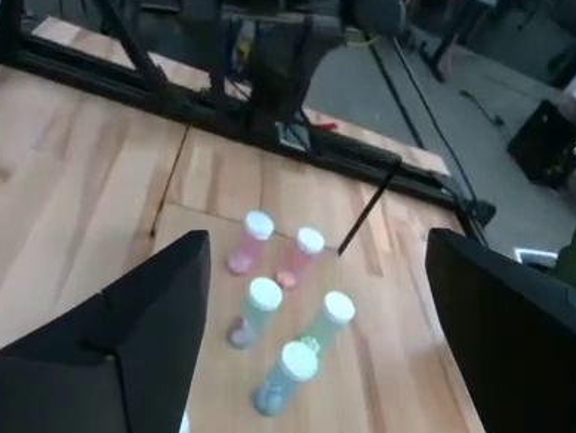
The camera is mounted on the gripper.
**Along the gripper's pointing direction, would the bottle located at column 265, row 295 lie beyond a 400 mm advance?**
no

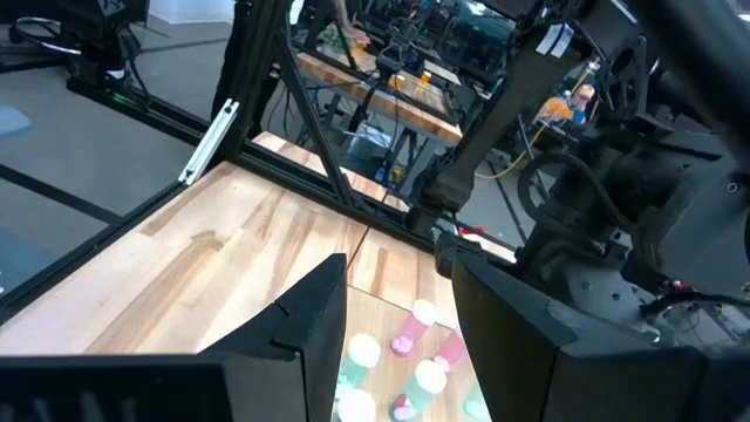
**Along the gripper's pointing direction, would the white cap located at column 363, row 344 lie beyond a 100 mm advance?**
yes

